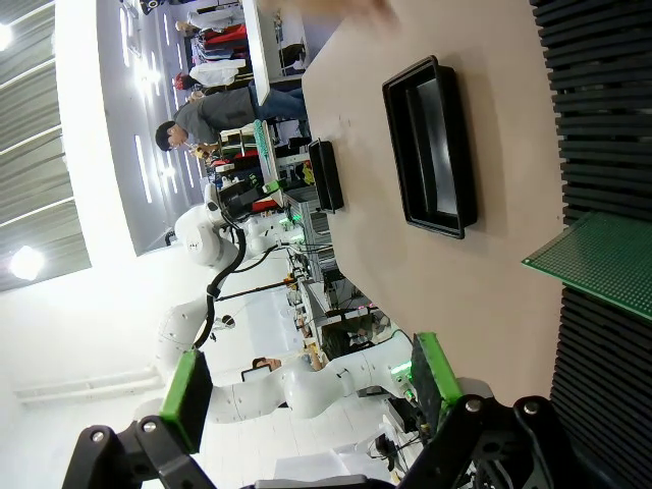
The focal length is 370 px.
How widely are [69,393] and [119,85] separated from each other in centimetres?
412.4

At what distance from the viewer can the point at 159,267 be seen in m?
4.108

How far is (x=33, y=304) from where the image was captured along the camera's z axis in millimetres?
3640

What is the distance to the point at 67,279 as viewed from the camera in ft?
12.257

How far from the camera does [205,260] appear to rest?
3.096 ft

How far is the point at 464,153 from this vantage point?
0.351 metres

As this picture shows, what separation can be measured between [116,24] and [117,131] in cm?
155.2

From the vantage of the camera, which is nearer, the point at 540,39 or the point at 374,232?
the point at 540,39

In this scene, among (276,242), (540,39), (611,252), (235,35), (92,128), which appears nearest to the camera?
(611,252)

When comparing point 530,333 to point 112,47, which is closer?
point 530,333

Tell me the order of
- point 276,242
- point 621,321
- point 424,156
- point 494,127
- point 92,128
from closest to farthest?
1. point 621,321
2. point 494,127
3. point 424,156
4. point 276,242
5. point 92,128

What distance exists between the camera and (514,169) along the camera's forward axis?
29.4 cm

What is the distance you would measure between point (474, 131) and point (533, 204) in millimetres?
100

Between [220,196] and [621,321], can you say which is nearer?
[621,321]

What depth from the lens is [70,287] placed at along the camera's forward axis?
377.0 centimetres

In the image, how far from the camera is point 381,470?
113.6cm

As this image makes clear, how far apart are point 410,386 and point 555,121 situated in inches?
36.58

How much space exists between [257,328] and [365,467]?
5.690 ft

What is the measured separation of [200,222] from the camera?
0.926 m

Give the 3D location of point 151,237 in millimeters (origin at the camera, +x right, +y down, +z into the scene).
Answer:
(-2382, -190, 4577)

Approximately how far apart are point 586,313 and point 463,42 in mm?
270

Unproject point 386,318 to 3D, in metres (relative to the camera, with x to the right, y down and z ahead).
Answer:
(0.497, 0.565, 3.081)

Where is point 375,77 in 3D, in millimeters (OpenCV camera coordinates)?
(73, -269, 524)
